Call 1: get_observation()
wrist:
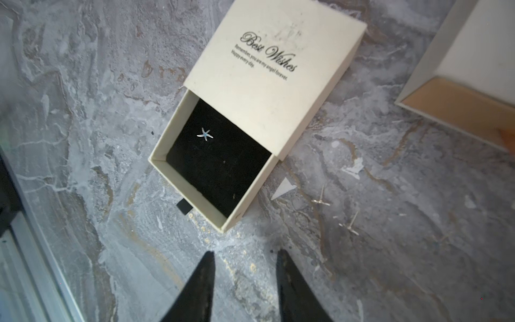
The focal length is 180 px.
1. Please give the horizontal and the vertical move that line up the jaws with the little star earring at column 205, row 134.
Shift it 3.4 centimeters left and 4.1 centimeters up.
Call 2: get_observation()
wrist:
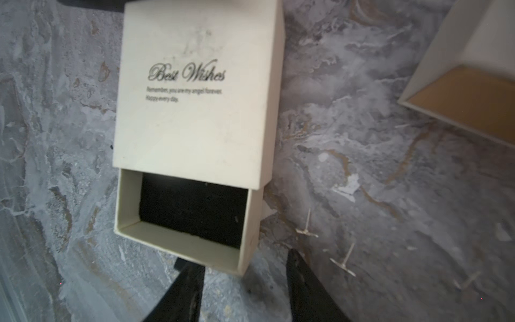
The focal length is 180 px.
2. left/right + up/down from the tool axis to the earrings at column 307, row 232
Move 3.2 centimeters right and 1.0 centimeters up.
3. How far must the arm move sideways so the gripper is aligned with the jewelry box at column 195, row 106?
Estimate: 2.6 centimeters left.
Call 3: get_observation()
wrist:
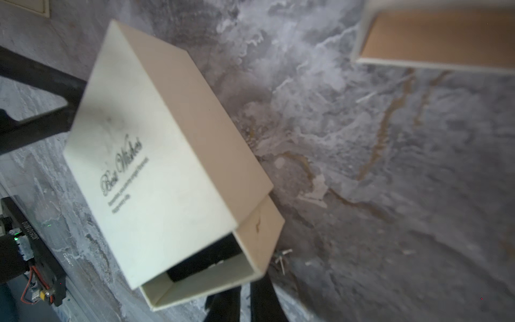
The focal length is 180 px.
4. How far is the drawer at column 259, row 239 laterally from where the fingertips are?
0.4 centimeters right, roughly.
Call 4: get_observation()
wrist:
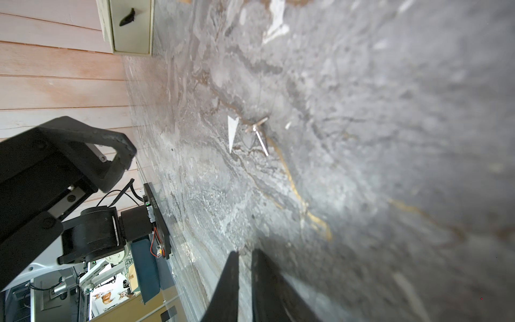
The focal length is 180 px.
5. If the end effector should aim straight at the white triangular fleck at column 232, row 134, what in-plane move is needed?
Shift it 0.9 centimeters left and 5.6 centimeters up.
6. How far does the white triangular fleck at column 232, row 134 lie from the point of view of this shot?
Maybe 9.6 centimeters.
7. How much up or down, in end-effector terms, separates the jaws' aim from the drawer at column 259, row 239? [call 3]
About 3.4 centimeters up.
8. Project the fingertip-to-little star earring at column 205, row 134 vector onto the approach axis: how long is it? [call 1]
It's 7.1 centimeters.
